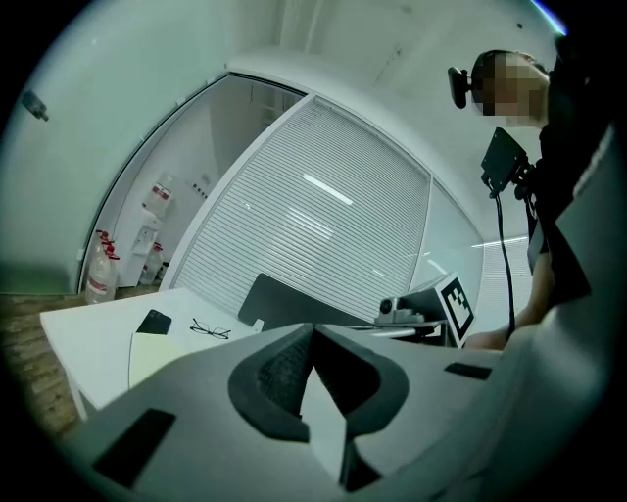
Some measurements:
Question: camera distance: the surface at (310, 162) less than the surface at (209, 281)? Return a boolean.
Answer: false

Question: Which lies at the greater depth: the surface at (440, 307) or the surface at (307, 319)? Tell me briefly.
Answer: Farther: the surface at (307, 319)

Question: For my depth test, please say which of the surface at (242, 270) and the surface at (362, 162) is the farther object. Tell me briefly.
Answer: The surface at (362, 162), it's more distant.

